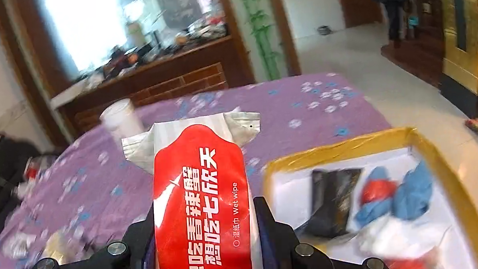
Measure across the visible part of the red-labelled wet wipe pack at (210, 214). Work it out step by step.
Actual size: about 3.8 cm
Edges: (154, 217), (249, 213)
Apparent size = sqrt((249 - 154)^2 + (217 - 213)^2) = 95 px
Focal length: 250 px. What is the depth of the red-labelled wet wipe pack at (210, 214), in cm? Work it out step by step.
Distance = focal length * actual size / apparent size = 250 * 3.8 / 95 = 10.0 cm
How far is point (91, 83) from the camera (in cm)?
131.4
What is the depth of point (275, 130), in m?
0.471
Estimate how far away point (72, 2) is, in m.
1.246
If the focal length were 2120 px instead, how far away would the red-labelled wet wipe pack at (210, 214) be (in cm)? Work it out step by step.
Distance = focal length * actual size / apparent size = 2120 * 3.8 / 95 = 84.8 cm
